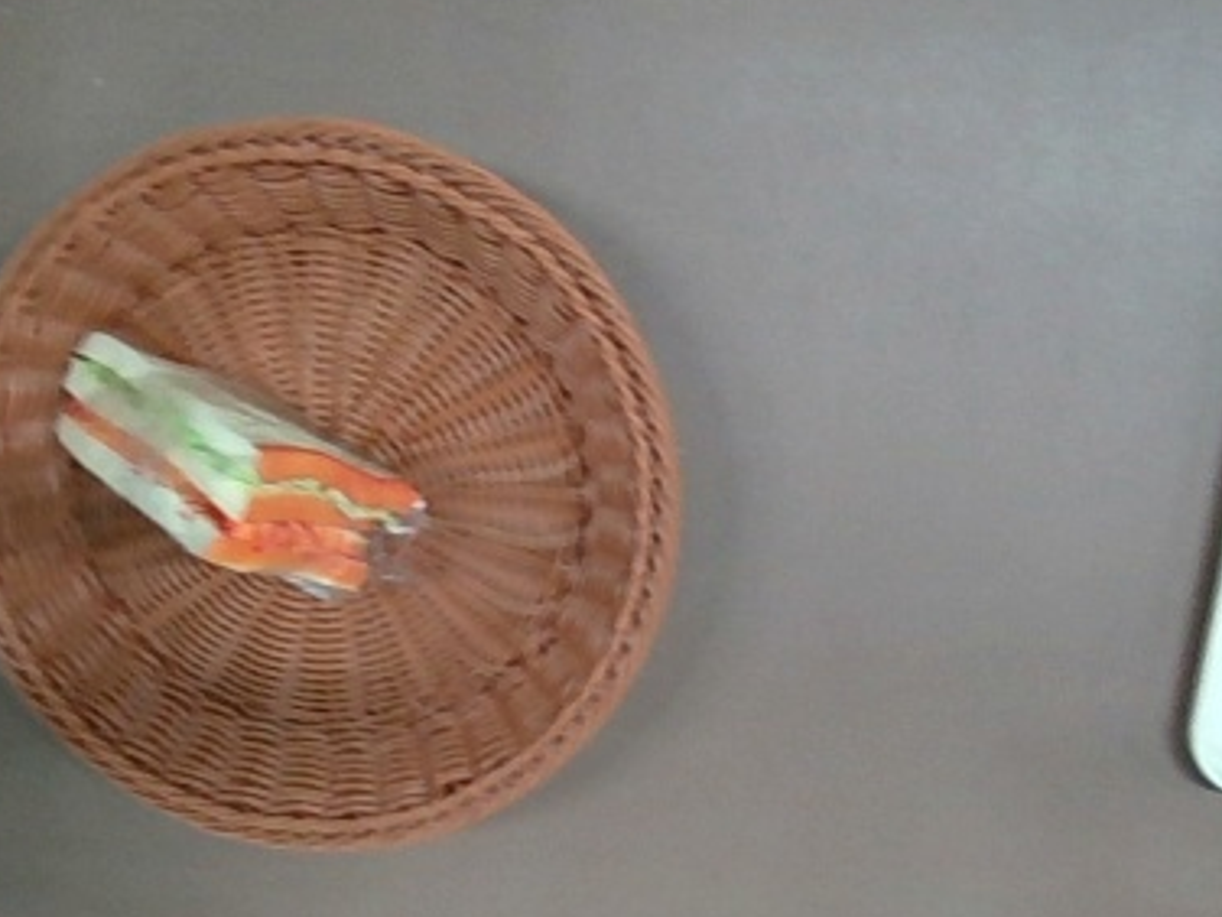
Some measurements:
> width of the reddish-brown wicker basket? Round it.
roughly 0.29m
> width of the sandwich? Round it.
roughly 0.06m
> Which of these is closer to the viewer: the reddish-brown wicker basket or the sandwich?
The nearer one is the sandwich.
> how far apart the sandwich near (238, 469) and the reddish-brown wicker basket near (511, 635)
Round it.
0.16m or so.
